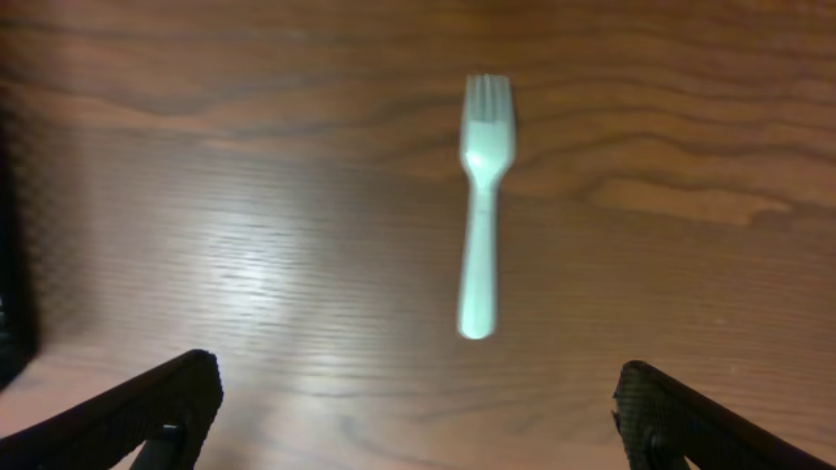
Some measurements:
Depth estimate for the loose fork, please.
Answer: about 24.0cm
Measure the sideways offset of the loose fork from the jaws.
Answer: right: 3.7cm
